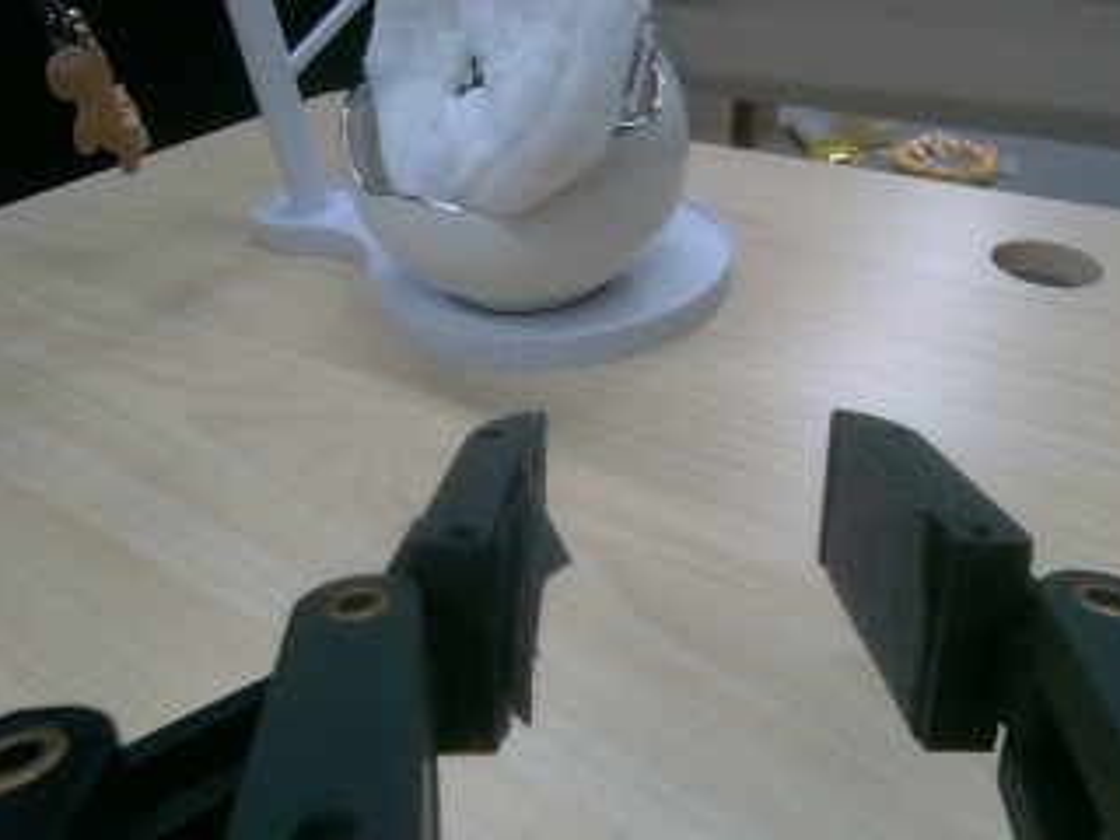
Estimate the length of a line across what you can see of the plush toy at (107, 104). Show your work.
Physical size ≈ 2.4 cm
Opposite edges: (76, 119), (127, 95)
Size in pixels = √((127 − 76)² + (119 − 95)²) = 56 px
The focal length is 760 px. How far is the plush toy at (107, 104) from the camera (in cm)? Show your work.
Depth = focal length × physical size ÷ size in pixels = 760 × 2.4 ÷ 56 = 32.6 cm
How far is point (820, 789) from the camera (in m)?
0.17
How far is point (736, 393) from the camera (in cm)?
28.9
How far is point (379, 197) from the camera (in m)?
0.27
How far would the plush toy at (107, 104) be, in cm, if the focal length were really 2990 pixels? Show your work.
Depth = focal length × physical size ÷ size in pixels = 2990 × 2.4 ÷ 56 = 128.1 cm
